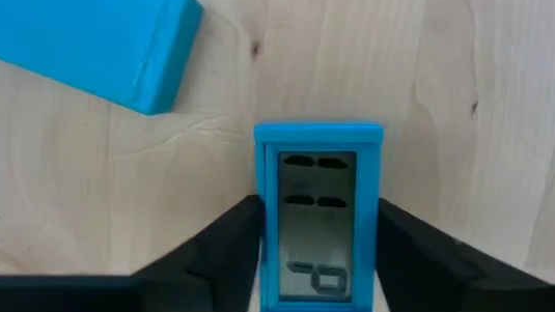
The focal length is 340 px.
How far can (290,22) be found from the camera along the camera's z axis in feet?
0.297

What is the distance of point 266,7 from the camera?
9.0cm

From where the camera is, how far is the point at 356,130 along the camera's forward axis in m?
0.088

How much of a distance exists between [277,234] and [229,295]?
29 millimetres

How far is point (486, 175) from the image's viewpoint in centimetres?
9.6

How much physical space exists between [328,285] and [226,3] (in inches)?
3.33

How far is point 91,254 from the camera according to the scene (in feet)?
0.354

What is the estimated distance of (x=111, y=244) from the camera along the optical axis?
4.21 inches

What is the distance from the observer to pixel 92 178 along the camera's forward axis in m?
0.103

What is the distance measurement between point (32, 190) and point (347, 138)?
9.7 centimetres

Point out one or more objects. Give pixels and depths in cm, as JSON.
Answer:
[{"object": "table", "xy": [487, 86], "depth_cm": 9.1}]

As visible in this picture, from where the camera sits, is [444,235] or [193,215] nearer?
[444,235]

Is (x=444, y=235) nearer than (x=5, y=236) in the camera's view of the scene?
Yes

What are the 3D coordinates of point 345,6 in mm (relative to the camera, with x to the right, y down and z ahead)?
(18, -40, 89)

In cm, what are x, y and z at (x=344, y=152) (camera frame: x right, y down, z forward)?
(1.9, -0.1, 9.2)

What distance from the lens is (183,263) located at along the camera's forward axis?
63mm

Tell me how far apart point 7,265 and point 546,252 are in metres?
0.171
